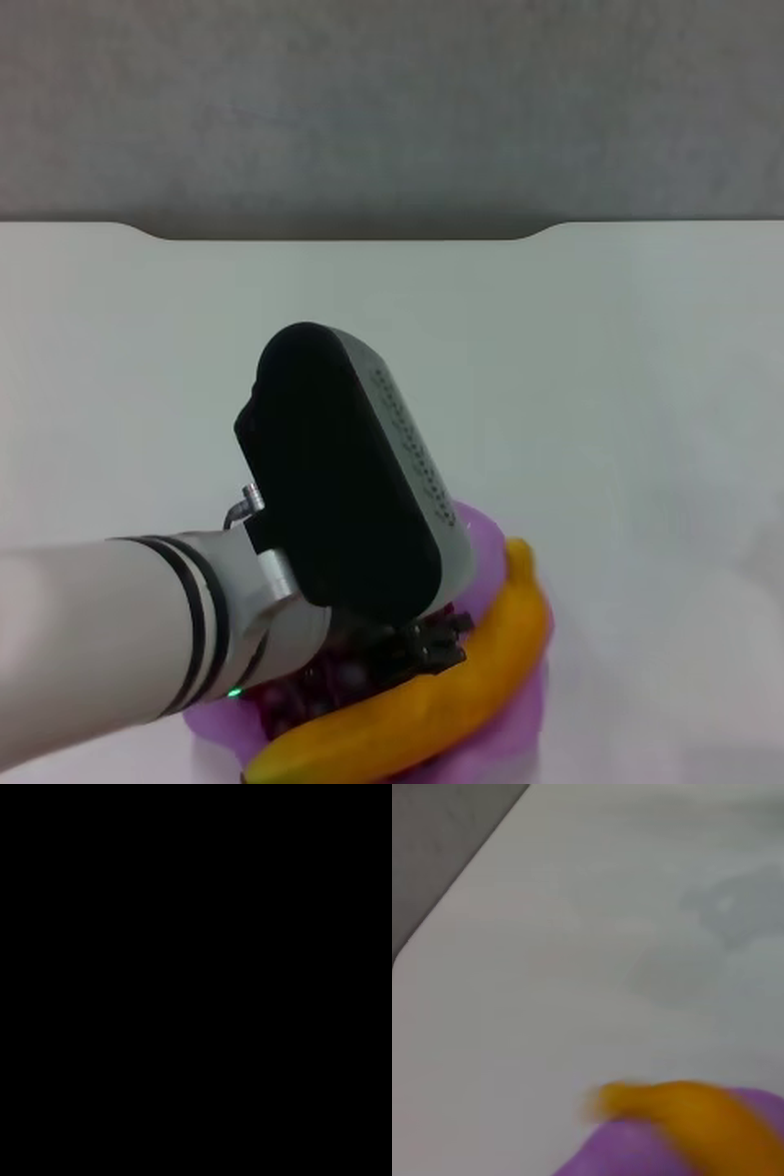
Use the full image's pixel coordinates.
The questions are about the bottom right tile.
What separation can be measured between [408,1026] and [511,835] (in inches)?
10.38

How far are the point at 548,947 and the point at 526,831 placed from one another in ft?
0.650

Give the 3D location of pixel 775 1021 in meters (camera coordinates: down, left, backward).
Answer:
(0.028, -0.126, -0.336)

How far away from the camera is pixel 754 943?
380 millimetres

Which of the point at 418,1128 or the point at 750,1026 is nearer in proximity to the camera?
the point at 750,1026

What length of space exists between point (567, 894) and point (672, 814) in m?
0.139

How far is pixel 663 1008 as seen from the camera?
0.372 m

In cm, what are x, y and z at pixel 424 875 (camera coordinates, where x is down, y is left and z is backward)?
(-11.6, 18.2, -56.0)

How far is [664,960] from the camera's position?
15.75 inches

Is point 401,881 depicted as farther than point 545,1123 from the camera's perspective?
Yes

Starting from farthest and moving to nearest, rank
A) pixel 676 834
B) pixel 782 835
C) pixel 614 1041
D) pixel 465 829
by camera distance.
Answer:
pixel 465 829 → pixel 676 834 → pixel 782 835 → pixel 614 1041

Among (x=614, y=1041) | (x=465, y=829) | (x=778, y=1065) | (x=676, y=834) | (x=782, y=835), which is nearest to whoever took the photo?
(x=778, y=1065)

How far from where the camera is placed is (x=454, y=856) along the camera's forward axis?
58.7 cm

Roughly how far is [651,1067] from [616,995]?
72 mm

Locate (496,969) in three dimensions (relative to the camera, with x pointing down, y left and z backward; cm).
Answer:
(-1.0, 8.5, -46.4)

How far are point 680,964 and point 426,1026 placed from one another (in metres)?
0.231

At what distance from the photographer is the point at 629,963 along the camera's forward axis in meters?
0.411

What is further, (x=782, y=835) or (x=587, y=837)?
(x=587, y=837)

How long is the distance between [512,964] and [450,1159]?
0.586 ft

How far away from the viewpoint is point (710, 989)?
14.53 inches

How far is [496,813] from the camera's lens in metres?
0.622

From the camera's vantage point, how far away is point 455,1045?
423 millimetres

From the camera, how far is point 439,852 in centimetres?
57.0
